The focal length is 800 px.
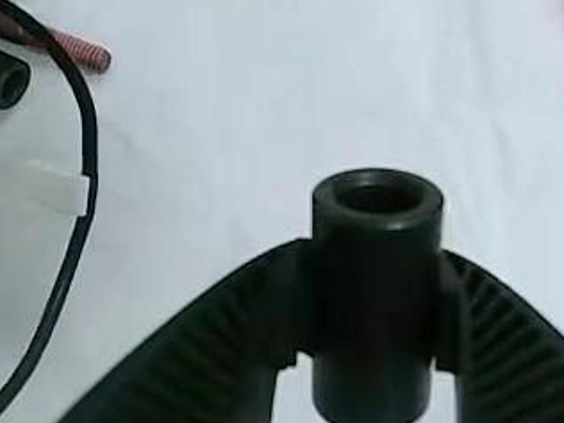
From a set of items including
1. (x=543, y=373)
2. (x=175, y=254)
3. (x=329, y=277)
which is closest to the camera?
(x=543, y=373)

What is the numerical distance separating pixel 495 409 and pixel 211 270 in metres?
0.19

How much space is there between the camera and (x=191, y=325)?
11.9cm

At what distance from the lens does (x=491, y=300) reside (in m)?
0.12

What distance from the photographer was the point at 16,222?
0.29 m

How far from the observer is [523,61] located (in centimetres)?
27.8

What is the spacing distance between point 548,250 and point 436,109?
63mm

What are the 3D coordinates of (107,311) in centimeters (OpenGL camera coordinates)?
(-5.7, -3.3, -28.3)

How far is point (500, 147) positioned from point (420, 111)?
0.03m

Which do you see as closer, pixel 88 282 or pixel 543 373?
pixel 543 373

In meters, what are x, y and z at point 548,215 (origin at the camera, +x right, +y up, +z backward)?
(0.092, -0.002, -0.271)

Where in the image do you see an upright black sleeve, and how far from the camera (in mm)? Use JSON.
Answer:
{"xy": [375, 238], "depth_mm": 124}

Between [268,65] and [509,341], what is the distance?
192mm

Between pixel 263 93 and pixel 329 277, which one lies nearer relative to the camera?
pixel 329 277

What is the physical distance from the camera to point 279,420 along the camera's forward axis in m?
0.27

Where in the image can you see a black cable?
(90,132)

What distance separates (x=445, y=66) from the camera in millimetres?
280

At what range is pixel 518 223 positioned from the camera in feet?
0.89

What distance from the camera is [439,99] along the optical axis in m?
0.28

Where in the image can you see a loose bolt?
[82,49]
